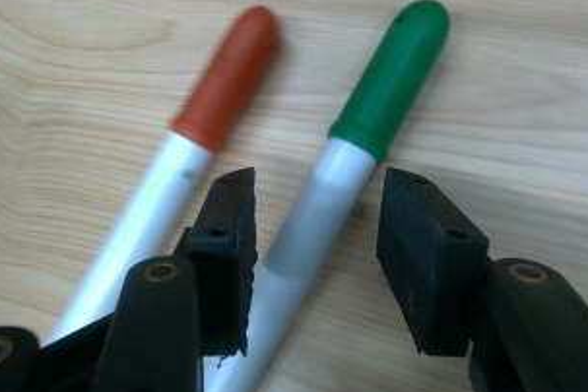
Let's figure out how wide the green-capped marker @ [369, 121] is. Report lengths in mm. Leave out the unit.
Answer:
15
